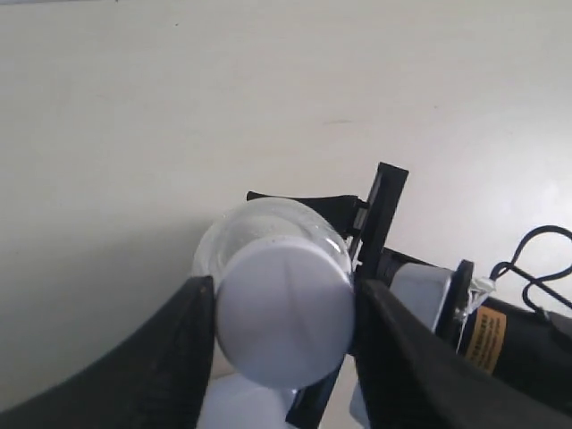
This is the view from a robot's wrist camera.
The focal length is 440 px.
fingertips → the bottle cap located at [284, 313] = 18mm
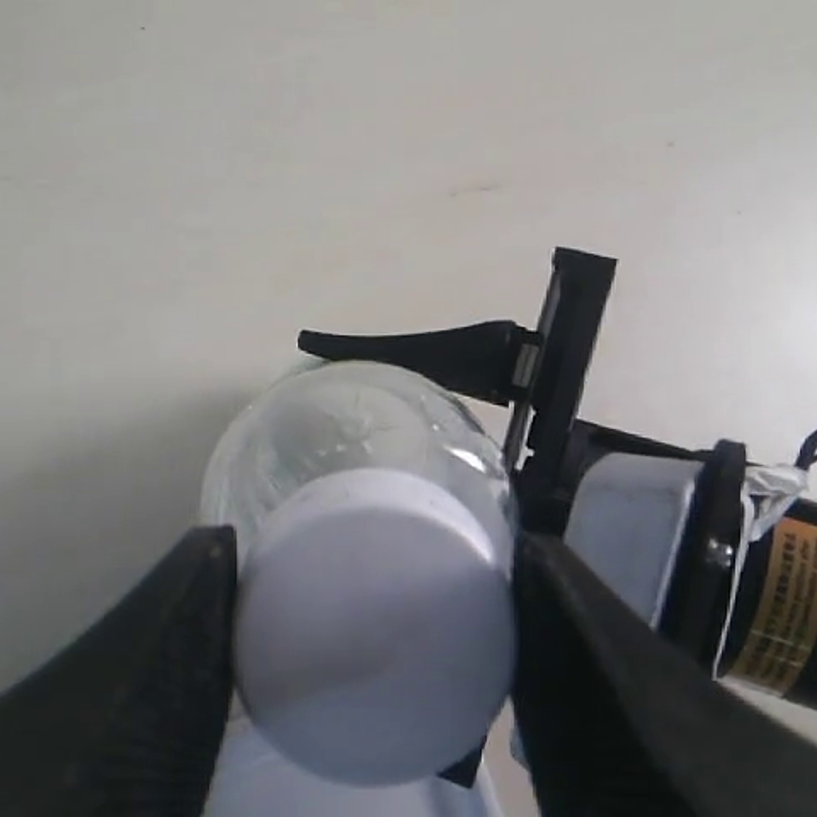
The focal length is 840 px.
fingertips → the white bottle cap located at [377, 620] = 21mm
